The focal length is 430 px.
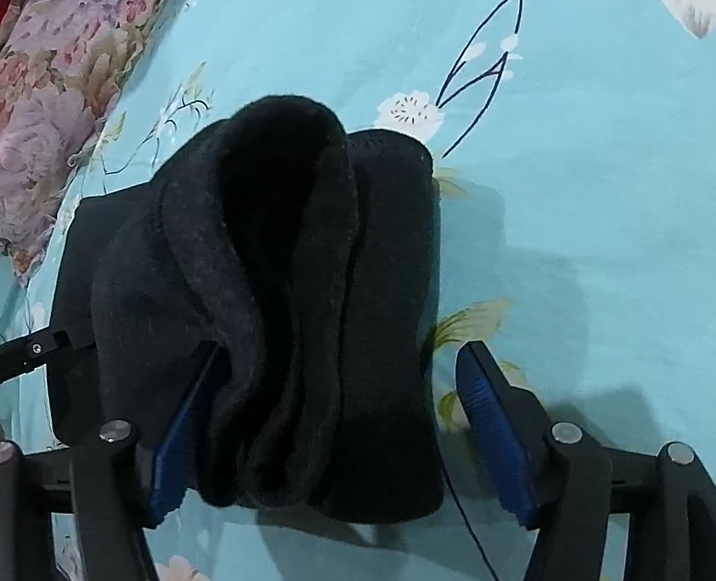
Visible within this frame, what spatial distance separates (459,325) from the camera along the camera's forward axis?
0.459ft

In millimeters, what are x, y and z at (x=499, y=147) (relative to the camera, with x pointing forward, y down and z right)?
(144, -52, 53)

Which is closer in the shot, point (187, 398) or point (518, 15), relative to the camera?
point (187, 398)

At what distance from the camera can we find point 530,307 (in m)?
0.13

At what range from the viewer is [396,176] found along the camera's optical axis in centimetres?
12.0

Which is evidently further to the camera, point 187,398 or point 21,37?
point 21,37

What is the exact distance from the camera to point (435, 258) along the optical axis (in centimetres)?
15.0

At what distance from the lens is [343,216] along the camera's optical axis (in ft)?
0.35

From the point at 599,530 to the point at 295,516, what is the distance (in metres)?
0.14

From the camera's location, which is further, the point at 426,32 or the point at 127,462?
the point at 426,32

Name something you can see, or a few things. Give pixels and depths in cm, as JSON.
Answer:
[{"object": "floral pillow", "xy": [41, 107], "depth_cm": 36.6}, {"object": "pants", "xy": [290, 307], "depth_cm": 10.6}]

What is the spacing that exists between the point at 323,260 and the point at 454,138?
84 millimetres

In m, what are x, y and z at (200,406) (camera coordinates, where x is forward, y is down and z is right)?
(0.094, 0.029, -0.037)

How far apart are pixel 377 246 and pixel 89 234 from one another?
7.44 inches

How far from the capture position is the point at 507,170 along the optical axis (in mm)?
141

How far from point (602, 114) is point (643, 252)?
0.05 metres

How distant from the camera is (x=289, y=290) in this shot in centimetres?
10.7

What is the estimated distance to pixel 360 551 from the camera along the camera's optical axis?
143 mm
